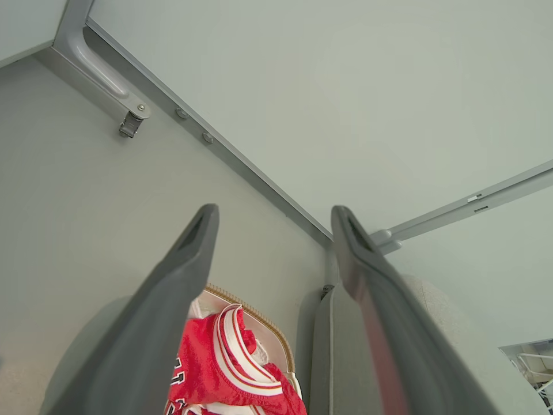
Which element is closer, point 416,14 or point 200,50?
point 416,14

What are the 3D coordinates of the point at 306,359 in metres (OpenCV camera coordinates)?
(0.082, 0.418, 0.751)

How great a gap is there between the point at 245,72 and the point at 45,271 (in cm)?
57.3

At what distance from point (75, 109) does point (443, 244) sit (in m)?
1.107

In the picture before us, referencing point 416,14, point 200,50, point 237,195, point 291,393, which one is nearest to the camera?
point 291,393

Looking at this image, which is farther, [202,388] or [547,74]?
[547,74]

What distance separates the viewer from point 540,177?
730mm

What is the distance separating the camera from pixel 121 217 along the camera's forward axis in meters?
0.557

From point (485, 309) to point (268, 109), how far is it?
1.174 metres

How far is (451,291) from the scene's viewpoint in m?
1.083

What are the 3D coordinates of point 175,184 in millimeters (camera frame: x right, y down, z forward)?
(-256, -58, 703)

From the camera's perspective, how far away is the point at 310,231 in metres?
1.097

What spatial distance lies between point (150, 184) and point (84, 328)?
0.336 m

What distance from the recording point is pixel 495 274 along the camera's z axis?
0.990 metres

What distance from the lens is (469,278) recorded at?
1023 mm

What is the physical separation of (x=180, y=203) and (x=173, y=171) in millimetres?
96

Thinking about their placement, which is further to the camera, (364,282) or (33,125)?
(33,125)

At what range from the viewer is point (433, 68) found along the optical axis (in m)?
0.607

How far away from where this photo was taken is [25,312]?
37.5cm

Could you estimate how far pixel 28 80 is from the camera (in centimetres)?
54.1

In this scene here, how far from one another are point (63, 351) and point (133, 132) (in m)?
0.465

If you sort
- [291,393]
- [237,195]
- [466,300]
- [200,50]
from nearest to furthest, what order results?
[291,393]
[200,50]
[237,195]
[466,300]

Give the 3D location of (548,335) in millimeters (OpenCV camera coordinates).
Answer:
(1203, 566, 1185)
